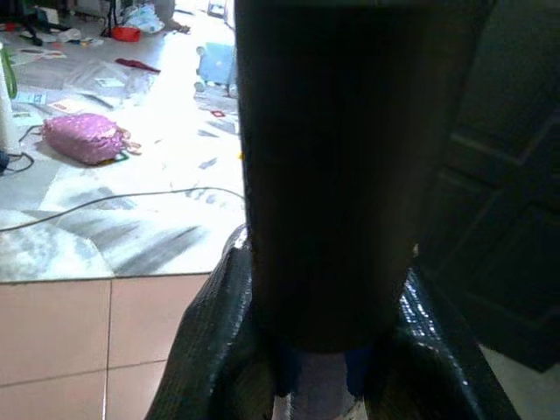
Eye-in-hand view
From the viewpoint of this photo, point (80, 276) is 99.7 cm away.
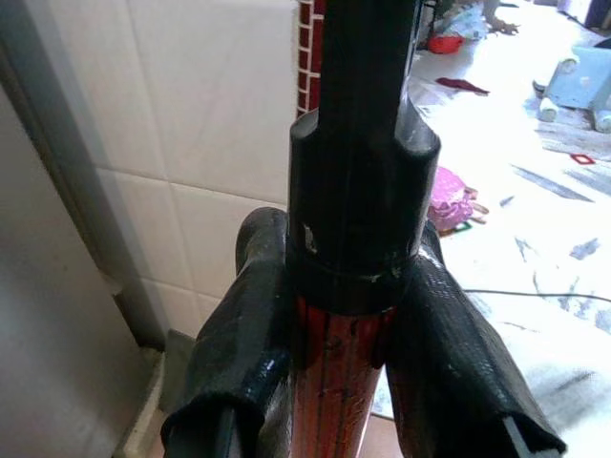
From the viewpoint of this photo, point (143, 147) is 51.0 cm away.
